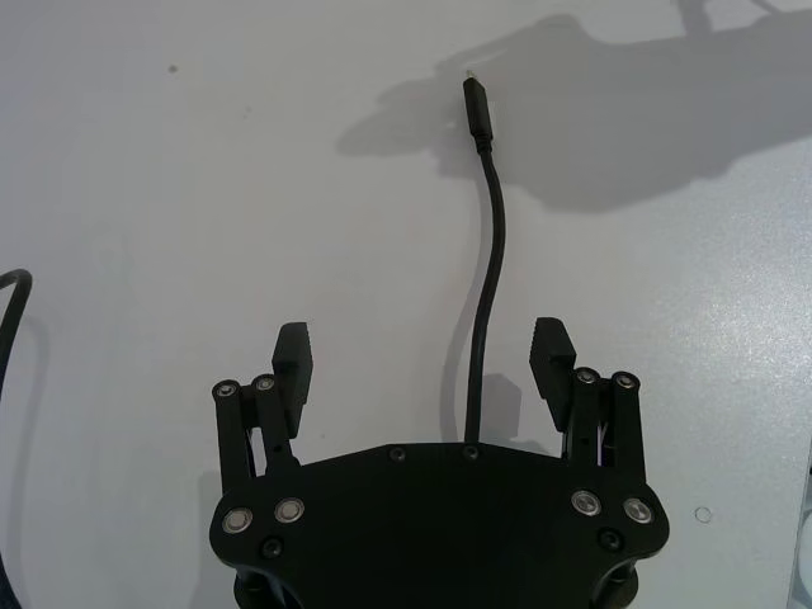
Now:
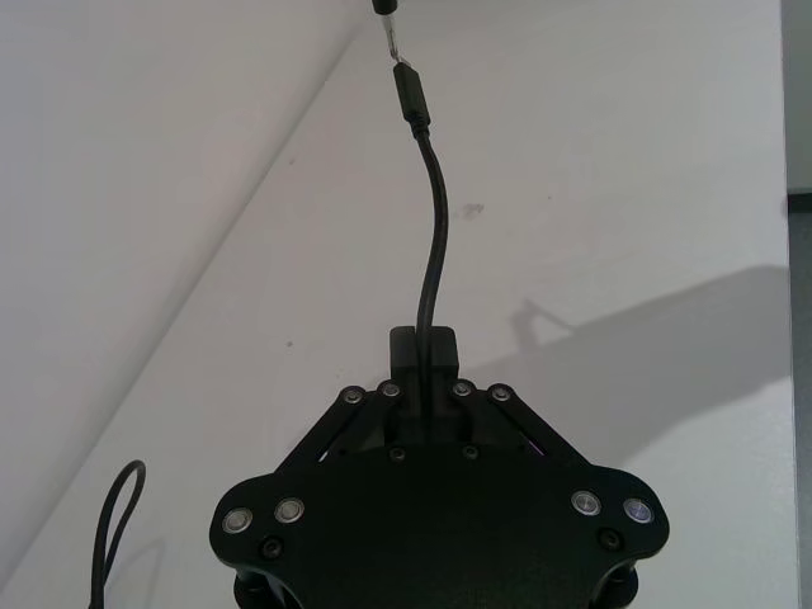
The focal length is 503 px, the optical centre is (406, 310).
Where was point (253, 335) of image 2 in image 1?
[115, 51]
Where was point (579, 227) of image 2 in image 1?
out of view
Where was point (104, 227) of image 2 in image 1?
out of view
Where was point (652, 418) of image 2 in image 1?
[670, 206]
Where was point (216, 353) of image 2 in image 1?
[56, 70]
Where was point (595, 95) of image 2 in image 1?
out of view
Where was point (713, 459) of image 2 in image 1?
[738, 260]
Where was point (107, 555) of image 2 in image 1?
out of view
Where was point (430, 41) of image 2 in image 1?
out of view
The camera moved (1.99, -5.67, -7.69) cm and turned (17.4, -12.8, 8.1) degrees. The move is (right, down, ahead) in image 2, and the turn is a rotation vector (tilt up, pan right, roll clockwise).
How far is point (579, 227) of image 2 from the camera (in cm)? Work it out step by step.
Same point in image 1: out of view, so can't triangulate
Depth by eye: about 34.9 cm
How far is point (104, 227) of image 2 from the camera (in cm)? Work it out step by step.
Same point in image 1: out of view, so can't triangulate
Depth by eye: about 45.7 cm
